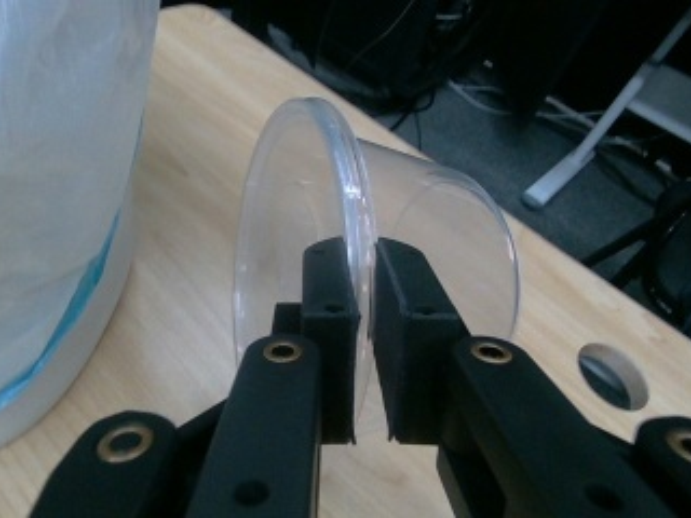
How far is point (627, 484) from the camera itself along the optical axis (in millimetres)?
50

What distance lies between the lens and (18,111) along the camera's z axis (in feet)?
0.29

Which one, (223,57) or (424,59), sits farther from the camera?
(424,59)

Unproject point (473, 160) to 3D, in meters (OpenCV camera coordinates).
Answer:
(0.414, -0.319, 1.555)

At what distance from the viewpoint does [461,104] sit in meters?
1.77

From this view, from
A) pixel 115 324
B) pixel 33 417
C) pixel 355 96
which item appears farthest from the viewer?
pixel 355 96

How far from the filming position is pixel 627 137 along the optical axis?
1731 mm

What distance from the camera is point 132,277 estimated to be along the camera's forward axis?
0.923 ft

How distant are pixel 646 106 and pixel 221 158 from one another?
5.017ft

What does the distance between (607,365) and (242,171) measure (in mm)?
310

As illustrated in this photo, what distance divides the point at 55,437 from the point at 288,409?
21.5 cm

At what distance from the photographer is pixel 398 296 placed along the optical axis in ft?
0.27

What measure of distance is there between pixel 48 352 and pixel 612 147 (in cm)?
198.6

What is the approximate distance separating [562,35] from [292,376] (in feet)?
5.33

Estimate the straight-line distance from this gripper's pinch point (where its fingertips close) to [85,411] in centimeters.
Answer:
18.7

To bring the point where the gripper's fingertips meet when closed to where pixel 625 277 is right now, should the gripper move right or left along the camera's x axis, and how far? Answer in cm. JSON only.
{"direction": "right", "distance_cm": 43.6}

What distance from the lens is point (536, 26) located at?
61.39 inches

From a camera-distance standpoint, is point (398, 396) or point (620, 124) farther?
point (620, 124)

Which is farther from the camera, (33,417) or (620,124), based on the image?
(620,124)

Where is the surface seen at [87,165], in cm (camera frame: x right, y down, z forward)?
(-7.1, -2.6, 12.4)

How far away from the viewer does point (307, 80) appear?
48.4 cm

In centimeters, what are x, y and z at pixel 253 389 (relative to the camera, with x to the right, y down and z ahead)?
(-1.3, 1.8, 6.3)

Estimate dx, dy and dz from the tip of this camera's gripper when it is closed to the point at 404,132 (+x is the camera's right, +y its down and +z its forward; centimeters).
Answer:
(19.3, -42.4, 145.7)

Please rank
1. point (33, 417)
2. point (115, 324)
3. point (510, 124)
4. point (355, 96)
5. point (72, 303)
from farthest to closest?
point (510, 124) > point (355, 96) > point (115, 324) > point (33, 417) > point (72, 303)

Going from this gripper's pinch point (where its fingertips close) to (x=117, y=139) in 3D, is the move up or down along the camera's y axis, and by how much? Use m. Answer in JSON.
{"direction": "up", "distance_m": 0.042}

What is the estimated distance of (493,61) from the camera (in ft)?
6.09

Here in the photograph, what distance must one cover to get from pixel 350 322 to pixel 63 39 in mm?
80
